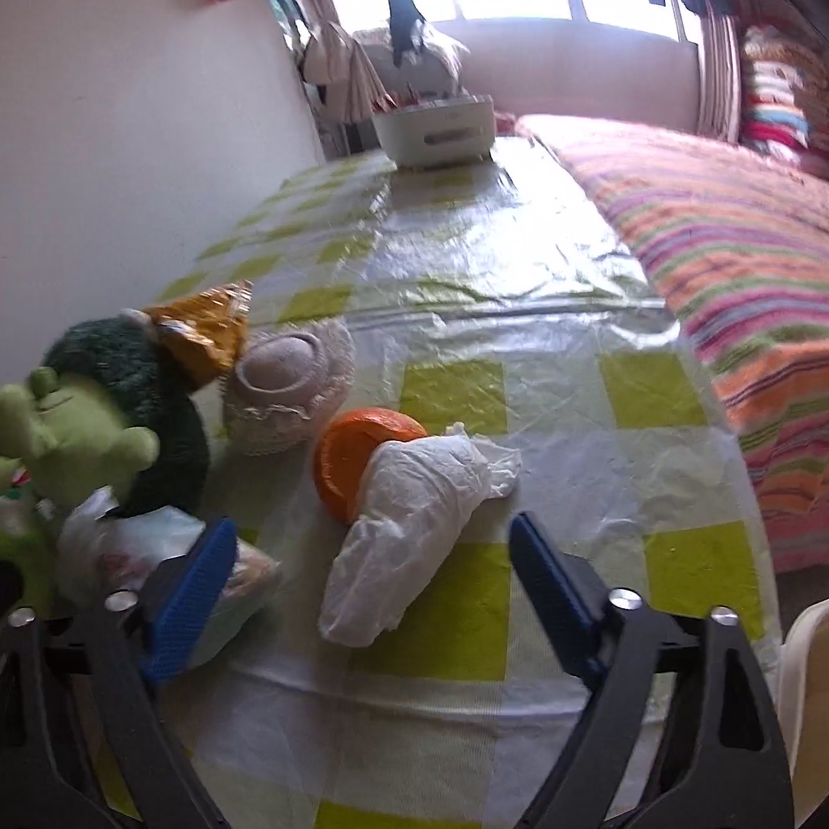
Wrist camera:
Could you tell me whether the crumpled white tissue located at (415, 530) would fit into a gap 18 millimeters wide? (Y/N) N
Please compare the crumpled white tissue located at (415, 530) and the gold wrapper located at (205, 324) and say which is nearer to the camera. the crumpled white tissue
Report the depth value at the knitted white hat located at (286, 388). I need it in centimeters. 18.5 centimeters
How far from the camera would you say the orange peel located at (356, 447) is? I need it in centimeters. 15.3 centimeters
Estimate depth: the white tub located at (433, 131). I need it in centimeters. 49.9 centimeters
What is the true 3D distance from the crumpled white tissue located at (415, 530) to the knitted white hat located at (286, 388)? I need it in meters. 0.100 meters
